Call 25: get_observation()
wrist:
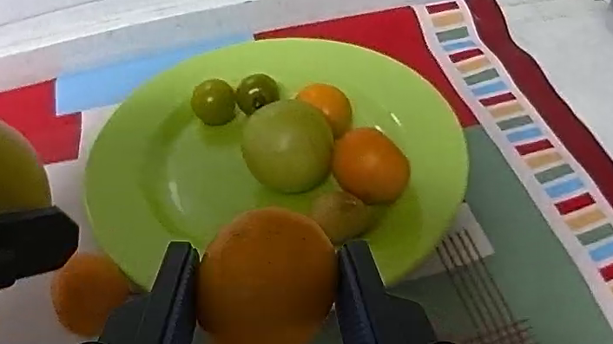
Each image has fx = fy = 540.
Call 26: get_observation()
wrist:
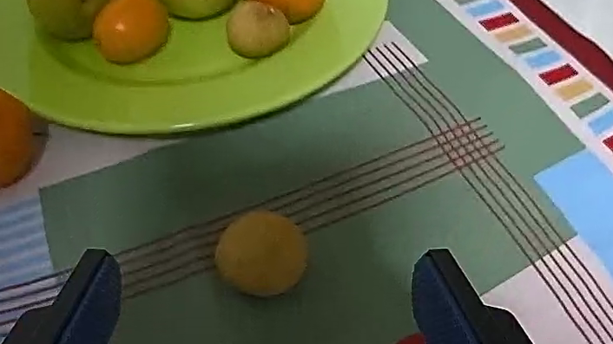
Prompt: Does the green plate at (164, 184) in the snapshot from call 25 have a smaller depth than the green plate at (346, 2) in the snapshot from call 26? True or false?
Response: false

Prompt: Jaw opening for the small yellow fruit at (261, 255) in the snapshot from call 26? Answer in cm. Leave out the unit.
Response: 2.9

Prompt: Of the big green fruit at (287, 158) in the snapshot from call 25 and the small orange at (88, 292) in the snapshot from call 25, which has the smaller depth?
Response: small orange

